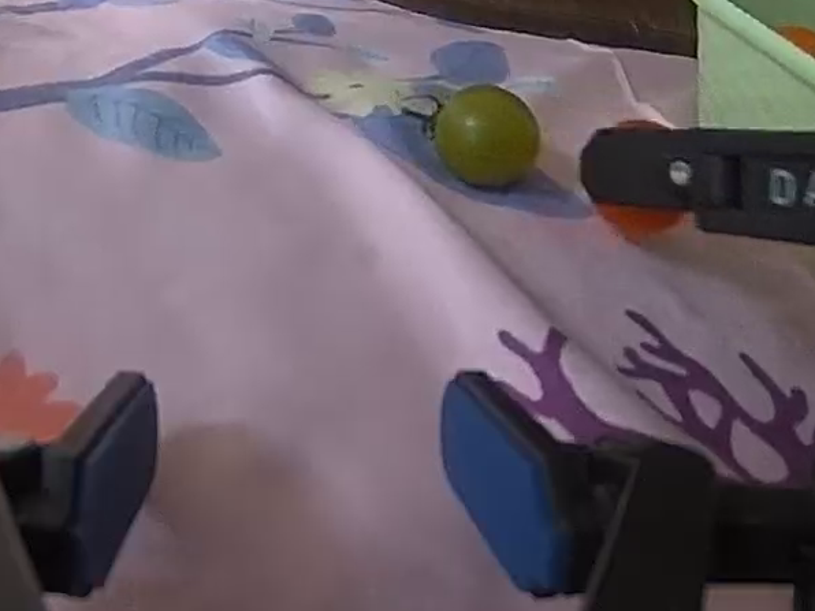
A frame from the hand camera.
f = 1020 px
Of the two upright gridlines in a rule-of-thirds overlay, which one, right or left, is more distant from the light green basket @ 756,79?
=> Left.
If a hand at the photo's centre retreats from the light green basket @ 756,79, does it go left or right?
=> Left.
